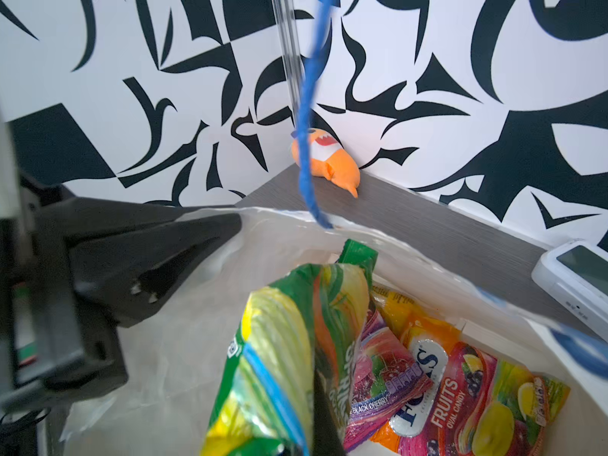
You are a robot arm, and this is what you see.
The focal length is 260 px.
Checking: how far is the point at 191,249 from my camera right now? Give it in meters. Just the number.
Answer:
0.158
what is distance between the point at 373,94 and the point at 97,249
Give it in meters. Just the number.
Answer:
0.568
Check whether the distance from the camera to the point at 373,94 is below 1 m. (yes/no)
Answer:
Yes.
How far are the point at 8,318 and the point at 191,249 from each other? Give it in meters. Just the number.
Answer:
0.076
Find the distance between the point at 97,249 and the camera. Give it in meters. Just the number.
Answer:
0.115
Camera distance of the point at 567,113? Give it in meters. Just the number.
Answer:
0.344
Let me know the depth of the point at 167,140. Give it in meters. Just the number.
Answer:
0.554
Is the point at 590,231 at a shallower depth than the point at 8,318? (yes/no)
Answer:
No.
